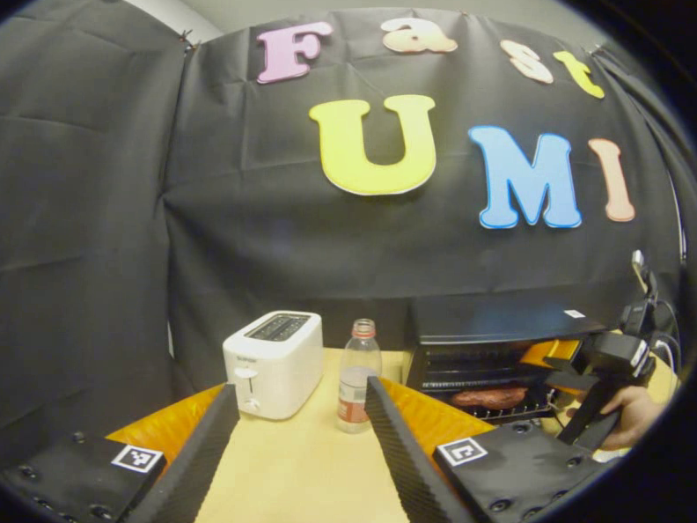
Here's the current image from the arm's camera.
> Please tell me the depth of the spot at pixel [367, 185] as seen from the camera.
It's 69.9 centimetres away.
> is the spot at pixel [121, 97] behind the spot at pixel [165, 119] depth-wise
No
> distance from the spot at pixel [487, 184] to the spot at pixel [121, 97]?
Looks like 109.0 centimetres.
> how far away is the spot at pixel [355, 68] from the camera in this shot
That's 69.4 centimetres.
